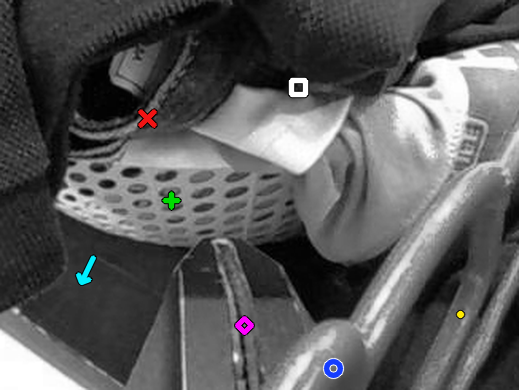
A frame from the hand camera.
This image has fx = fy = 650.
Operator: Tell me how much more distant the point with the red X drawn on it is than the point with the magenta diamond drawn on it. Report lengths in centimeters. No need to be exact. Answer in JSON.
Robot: {"answer_cm": 6}
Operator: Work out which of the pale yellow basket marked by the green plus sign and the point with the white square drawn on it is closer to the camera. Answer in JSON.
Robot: {"answer": "point with the white square drawn on it"}
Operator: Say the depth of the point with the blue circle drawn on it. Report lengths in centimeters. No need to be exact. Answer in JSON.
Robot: {"answer_cm": 6}
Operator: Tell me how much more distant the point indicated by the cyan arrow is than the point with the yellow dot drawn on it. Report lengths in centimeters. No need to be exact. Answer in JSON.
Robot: {"answer_cm": 12}
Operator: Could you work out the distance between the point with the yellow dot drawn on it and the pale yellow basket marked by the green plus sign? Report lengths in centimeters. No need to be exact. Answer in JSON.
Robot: {"answer_cm": 11}
